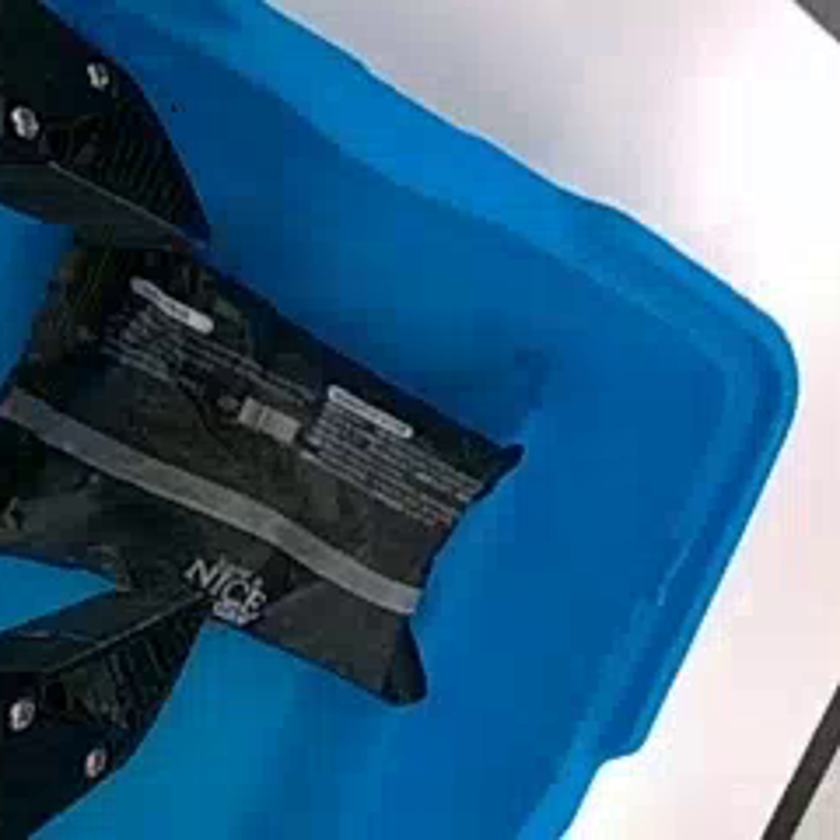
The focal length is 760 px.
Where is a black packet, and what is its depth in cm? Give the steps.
Position in the image: (201, 453)
Edges: (11, 375), (439, 549)
Apparent span = √((439 − 11)² + (549 − 375)²) = 462 px
Real span ≈ 11.5 cm
Distance from the camera = focal length × real span ÷ apparent span = 760 × 11.5 ÷ 462 = 18.9 cm
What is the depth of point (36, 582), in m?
0.210
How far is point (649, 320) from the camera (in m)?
0.187
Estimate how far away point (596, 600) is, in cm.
20.9
